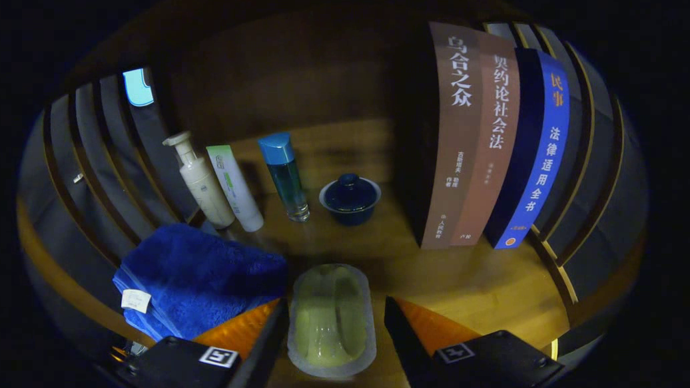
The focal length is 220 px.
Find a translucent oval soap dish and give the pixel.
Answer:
[331,323]

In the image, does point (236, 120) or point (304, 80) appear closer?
point (304, 80)

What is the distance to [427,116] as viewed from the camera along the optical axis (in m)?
0.177

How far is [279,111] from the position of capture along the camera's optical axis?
0.295 meters

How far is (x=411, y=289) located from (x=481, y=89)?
22.0 centimetres

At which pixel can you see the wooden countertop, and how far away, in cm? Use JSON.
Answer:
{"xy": [471, 283], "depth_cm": 18.7}

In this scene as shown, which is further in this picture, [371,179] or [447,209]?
[371,179]

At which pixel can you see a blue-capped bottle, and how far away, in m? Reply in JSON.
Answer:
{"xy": [286, 175], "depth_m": 0.256}

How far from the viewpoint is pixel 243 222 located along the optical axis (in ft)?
0.946

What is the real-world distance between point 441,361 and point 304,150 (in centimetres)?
33.7

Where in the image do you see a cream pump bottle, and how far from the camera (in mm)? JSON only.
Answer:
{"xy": [200, 178], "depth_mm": 259}

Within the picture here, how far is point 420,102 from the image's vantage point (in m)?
0.195

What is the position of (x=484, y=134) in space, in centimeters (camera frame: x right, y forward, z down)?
(11.5, 14.8, -5.9)

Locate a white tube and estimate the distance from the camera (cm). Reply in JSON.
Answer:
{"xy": [235, 189], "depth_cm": 25.5}

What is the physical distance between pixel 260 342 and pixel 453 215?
0.207 metres

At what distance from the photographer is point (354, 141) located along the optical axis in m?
0.325

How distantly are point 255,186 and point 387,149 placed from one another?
24.1cm

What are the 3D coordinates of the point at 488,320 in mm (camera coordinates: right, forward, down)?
(145, 143, 136)

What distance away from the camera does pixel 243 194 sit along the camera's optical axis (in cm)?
26.4

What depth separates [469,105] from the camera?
13.5 cm

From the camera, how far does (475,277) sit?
0.192 metres

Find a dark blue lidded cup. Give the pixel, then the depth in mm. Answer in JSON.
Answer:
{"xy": [349, 197], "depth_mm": 256}

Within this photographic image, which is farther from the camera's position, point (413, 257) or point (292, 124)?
point (292, 124)
